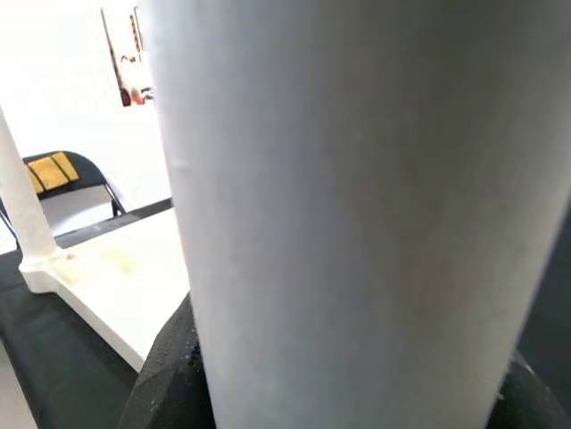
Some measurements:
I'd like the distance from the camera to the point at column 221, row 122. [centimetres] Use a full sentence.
The camera sees the point at column 221, row 122 at a depth of 4.5 cm.
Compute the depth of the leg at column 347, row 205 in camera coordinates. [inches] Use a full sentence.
The distance between the lens and the leg at column 347, row 205 is 1.7 in.
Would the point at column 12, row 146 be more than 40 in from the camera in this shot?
No.
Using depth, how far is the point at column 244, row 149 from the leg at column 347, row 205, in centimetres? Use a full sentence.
The distance separating the point at column 244, row 149 and the leg at column 347, row 205 is roughly 1.4 cm.
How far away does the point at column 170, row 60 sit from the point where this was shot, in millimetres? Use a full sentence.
The point at column 170, row 60 sits 47 mm from the camera.
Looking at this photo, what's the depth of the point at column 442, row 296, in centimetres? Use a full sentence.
From where the picture was taken, the point at column 442, row 296 is about 4.8 cm away.
